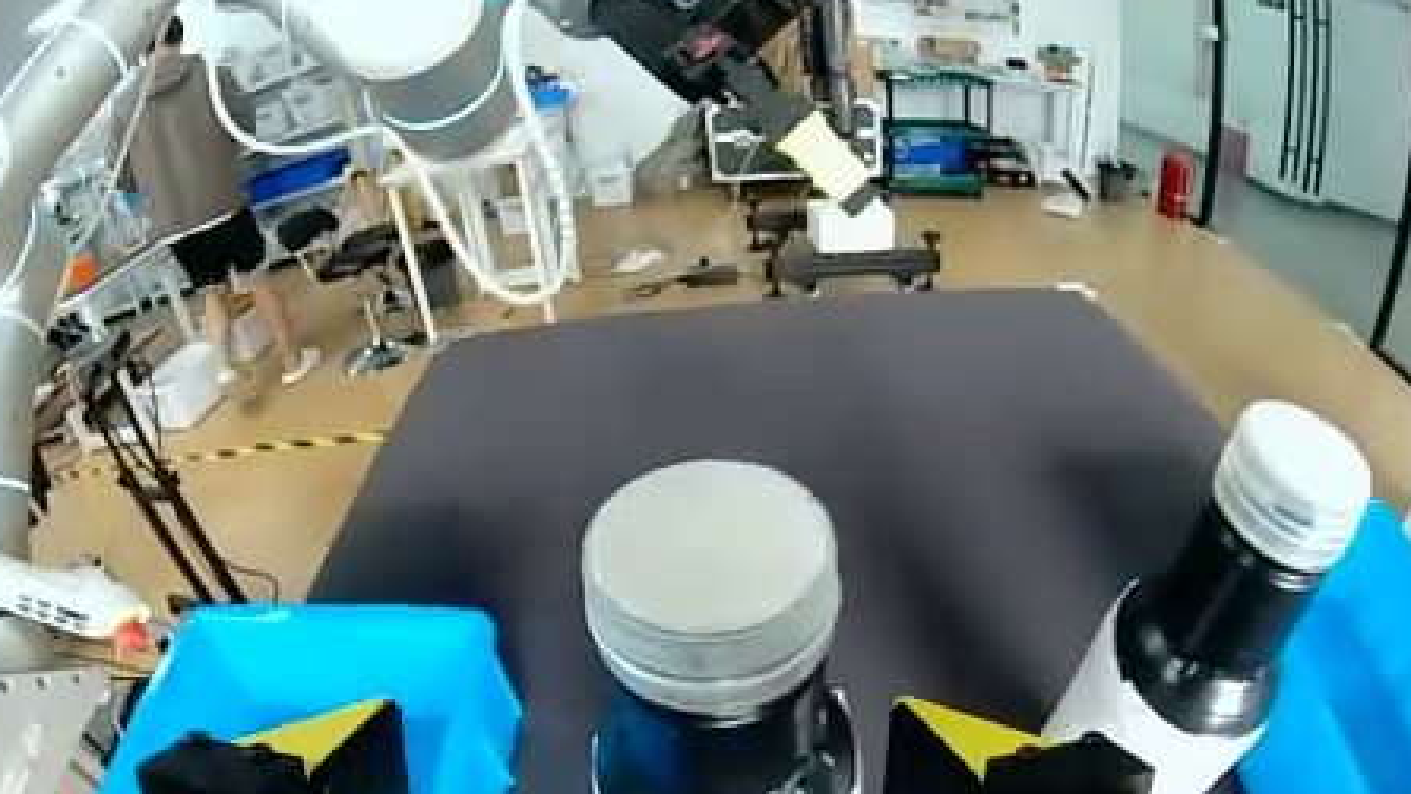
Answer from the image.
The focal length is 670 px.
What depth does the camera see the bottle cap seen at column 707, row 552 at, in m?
0.099 meters

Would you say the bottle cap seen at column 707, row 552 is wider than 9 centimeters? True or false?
false

